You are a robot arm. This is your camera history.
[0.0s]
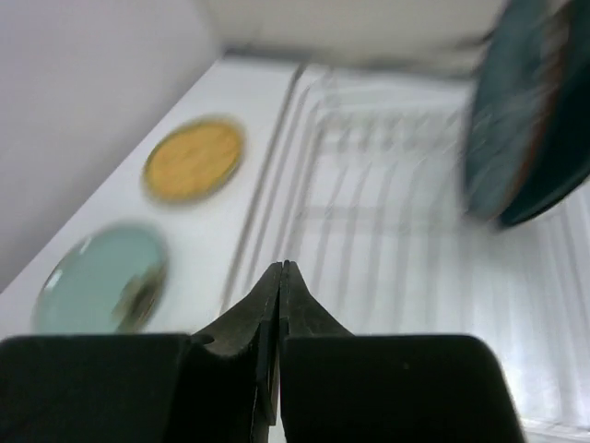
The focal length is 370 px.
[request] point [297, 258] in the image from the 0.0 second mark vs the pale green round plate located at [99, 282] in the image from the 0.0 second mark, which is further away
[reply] The pale green round plate located at [99, 282] in the image from the 0.0 second mark.
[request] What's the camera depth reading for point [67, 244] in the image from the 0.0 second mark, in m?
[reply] 0.564 meters.
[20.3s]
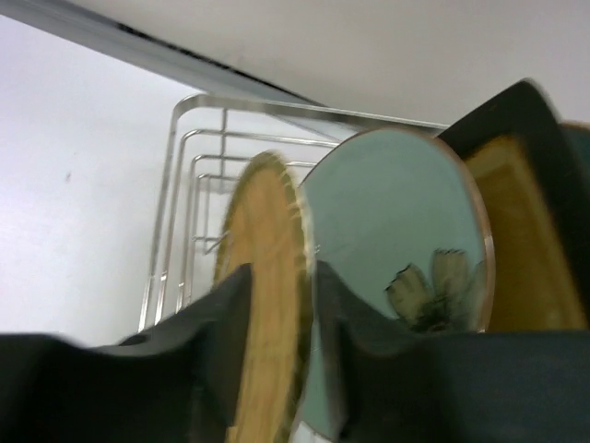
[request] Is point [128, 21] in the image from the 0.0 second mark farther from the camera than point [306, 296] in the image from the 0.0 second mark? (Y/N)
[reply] Y.
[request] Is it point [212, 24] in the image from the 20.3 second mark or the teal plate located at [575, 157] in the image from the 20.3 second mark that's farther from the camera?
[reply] Point [212, 24] in the image from the 20.3 second mark.
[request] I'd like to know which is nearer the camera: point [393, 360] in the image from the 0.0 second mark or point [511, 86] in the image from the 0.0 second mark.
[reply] Point [393, 360] in the image from the 0.0 second mark.
